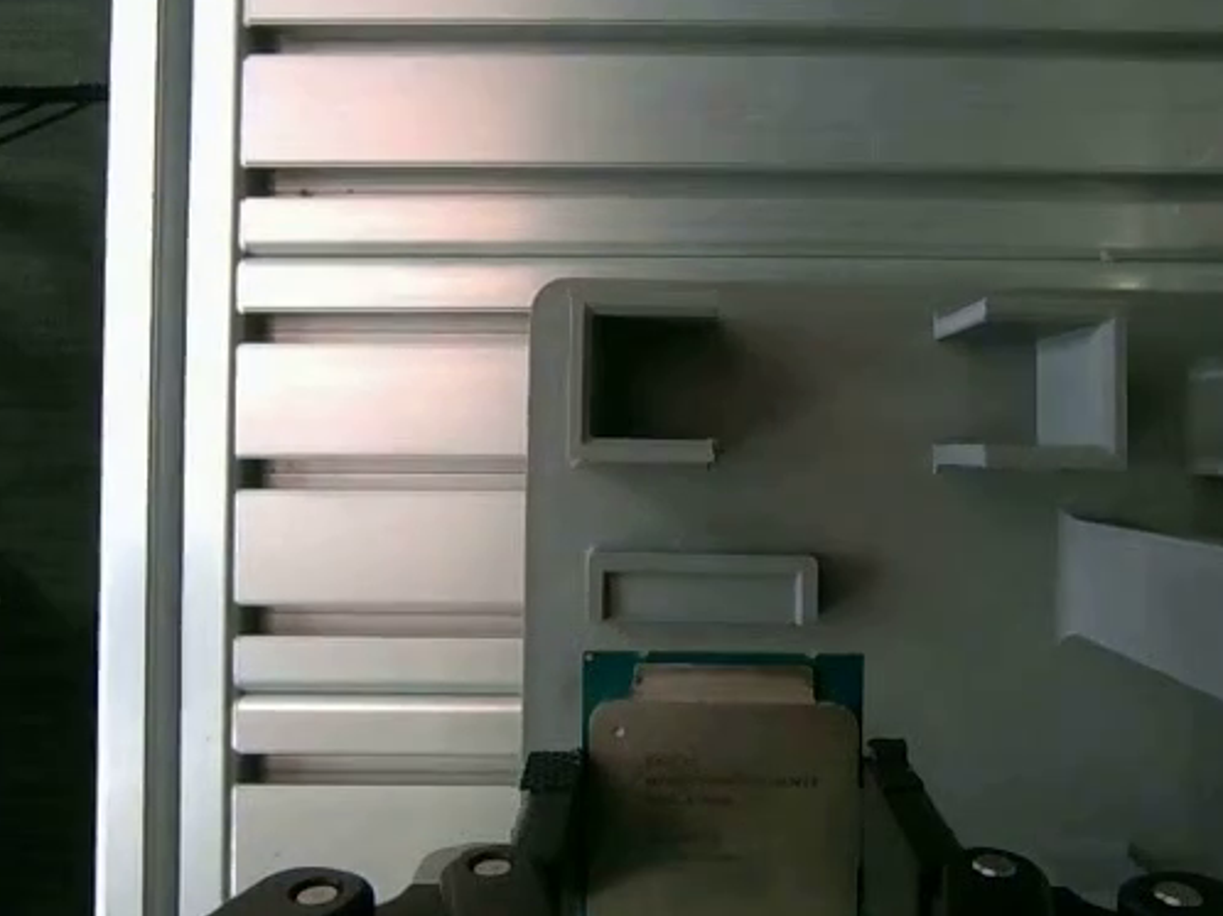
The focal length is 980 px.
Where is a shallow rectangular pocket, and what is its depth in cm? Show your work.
Position in the image: (701, 588)
Edge pixels: (587, 586), (818, 591)
Size in pixels = √((818 − 587)² + (591 − 586)²) = 231 px
Actual size ≈ 5.8 cm
Depth = focal length × actual size / size in pixels = 980 × 5.8 / 231 = 24.6 cm
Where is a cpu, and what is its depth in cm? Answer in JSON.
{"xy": [725, 809], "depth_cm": 15.0}
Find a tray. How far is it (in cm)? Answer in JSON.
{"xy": [963, 595], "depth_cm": 25.7}
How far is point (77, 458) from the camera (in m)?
1.11
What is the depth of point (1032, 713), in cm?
25.6
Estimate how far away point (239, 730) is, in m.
0.26
